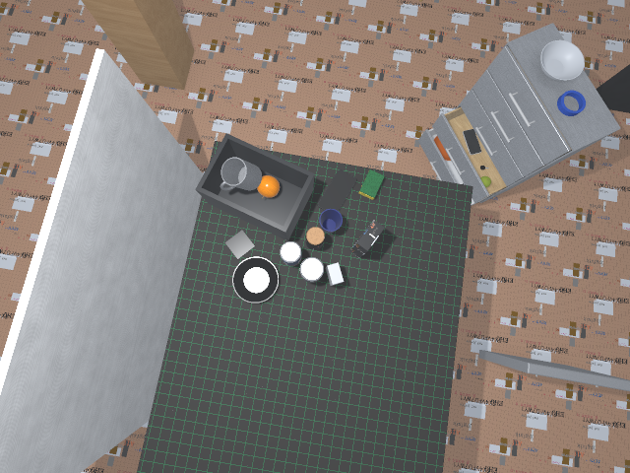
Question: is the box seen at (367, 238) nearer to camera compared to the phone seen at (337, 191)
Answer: yes

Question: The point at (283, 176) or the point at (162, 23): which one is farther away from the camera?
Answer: point at (162, 23)

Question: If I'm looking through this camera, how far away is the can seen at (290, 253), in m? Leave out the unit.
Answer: 1.16

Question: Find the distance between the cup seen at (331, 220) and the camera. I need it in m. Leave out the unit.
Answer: 1.30

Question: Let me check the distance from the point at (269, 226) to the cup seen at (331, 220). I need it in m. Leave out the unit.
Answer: 0.24

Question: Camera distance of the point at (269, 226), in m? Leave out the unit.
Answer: 1.15

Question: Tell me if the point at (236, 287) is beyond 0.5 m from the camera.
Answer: yes

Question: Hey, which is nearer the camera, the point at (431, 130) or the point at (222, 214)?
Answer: point at (222, 214)

